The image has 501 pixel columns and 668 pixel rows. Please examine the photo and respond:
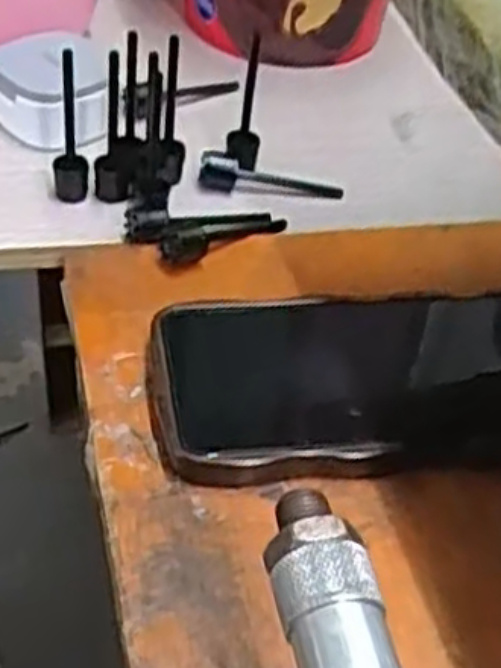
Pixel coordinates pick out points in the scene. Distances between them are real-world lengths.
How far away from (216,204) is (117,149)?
0.048 metres

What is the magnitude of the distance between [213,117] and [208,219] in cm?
9.8

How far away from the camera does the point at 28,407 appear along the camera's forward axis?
129.5cm

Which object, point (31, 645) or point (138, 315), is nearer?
point (138, 315)

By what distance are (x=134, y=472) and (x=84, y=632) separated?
2.752 ft

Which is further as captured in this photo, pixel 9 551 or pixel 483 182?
pixel 9 551

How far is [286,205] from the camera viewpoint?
0.461 m

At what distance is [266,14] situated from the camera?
535 millimetres

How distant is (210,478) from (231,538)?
0.84 inches

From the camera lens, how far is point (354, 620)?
0.220 meters

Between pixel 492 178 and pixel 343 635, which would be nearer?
pixel 343 635

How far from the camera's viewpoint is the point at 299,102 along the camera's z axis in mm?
536

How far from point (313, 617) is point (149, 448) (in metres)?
0.136

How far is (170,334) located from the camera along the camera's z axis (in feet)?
1.227

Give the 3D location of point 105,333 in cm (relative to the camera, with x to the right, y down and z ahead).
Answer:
(-5.4, 0.0, 38.3)

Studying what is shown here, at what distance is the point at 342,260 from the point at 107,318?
0.344 feet

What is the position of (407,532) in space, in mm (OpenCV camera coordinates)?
(51, 65, 332)

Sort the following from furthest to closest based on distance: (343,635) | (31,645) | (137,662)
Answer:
(31,645) → (137,662) → (343,635)

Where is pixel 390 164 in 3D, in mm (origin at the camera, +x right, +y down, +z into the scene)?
(65, -77, 500)

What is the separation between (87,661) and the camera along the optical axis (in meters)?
1.110

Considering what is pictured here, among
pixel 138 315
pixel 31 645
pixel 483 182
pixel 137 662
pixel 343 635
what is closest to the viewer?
pixel 343 635

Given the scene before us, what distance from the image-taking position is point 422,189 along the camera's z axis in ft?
1.580

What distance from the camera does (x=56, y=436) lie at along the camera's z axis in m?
1.269
